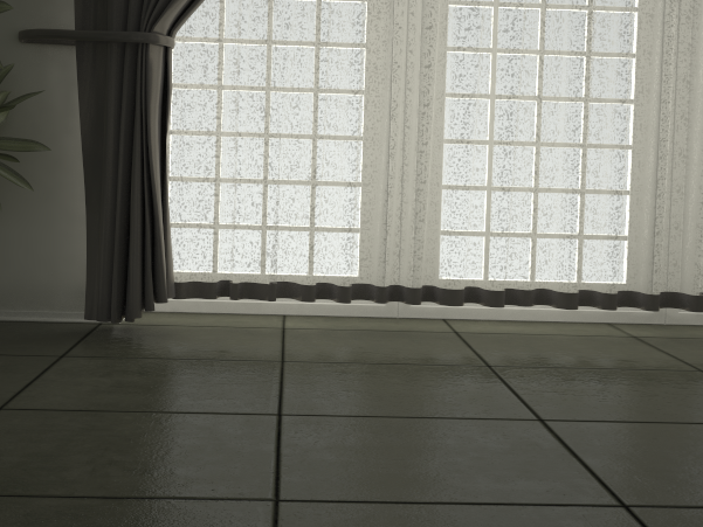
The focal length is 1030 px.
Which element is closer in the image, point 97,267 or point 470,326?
point 97,267

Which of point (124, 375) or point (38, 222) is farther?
point (38, 222)

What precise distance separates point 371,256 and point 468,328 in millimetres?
434

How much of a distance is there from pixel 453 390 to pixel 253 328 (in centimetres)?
104

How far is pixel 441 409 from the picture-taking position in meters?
2.41

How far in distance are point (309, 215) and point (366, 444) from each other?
1.44 metres

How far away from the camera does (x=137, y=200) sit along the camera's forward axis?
123 inches

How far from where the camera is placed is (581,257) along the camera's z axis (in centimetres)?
357

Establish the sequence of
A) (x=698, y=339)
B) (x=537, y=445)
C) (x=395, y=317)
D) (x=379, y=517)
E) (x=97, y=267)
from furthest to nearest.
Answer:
(x=395, y=317), (x=698, y=339), (x=97, y=267), (x=537, y=445), (x=379, y=517)

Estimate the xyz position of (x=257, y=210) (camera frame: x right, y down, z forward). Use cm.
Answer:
(-31, -18, 346)

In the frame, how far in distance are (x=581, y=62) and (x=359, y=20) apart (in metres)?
0.75

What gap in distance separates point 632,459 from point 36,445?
1.16m

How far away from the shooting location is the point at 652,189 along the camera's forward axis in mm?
3499

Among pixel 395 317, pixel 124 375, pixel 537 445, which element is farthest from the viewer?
pixel 395 317

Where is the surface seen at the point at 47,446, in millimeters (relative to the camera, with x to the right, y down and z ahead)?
(-584, 352, 1996)

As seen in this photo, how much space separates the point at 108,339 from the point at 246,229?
0.60 m

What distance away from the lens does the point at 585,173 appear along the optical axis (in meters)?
3.46

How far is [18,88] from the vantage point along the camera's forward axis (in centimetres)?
342

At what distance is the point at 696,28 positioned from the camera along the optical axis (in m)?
3.52

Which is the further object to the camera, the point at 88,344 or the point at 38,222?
the point at 38,222

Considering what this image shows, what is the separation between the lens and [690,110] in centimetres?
355

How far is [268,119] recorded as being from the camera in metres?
3.43

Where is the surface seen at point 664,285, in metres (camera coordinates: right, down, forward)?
(1.09, 0.08, 3.61)
